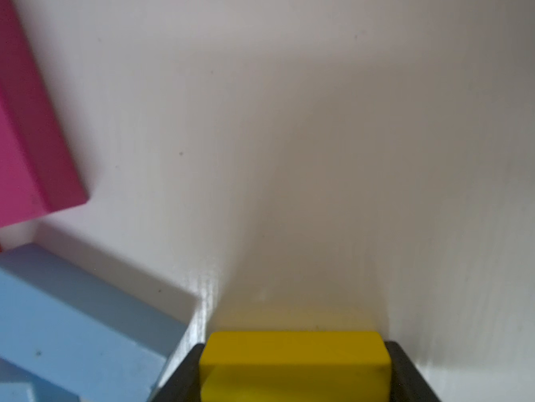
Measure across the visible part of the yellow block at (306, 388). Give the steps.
Real span: about 5.8 cm
Endpoints: (201, 388), (389, 388)
Span in pixels = 389 - 201 = 188 px
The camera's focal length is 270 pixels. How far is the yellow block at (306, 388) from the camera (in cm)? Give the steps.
Depth = focal length * real span / span in pixels = 270 * 5.8 / 188 = 8.3 cm
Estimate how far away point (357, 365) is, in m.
0.082
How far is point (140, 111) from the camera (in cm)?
8.2
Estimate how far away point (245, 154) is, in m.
0.085
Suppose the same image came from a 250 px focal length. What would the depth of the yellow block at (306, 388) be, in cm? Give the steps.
Depth = focal length * real span / span in pixels = 250 * 5.8 / 188 = 7.7 cm
